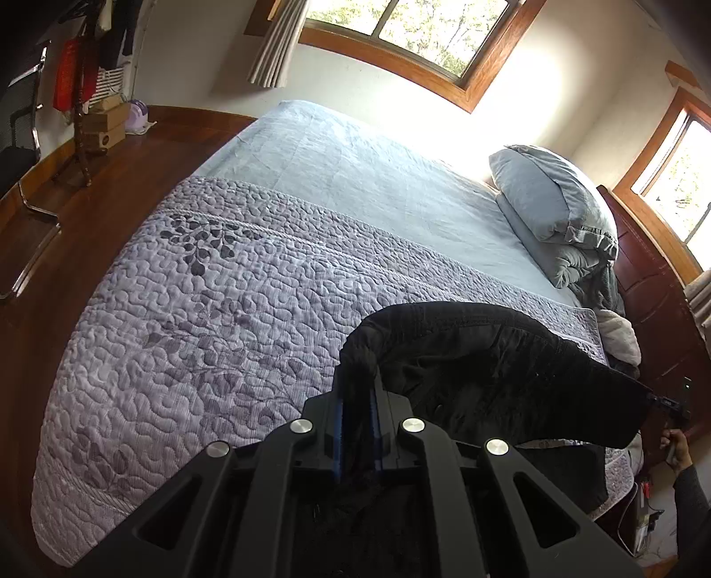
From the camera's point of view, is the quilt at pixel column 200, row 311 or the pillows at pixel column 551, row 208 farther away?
The pillows.
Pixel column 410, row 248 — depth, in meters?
0.665 m.
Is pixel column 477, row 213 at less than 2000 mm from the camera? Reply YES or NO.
YES.
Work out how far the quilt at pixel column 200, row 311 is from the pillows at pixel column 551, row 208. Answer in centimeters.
128.5 cm.
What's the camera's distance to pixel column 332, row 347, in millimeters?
386 mm.
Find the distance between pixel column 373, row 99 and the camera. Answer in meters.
1.501 m.
